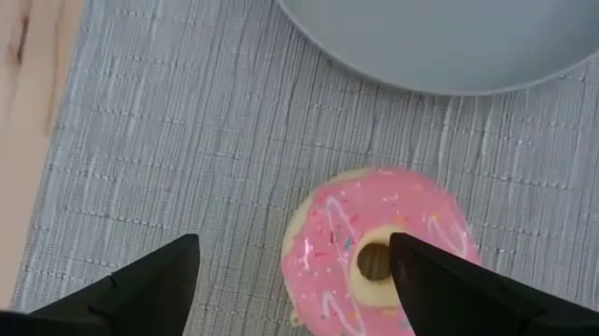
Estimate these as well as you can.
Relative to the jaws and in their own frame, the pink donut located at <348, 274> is 2 cm right, 2 cm down and 2 cm forward.
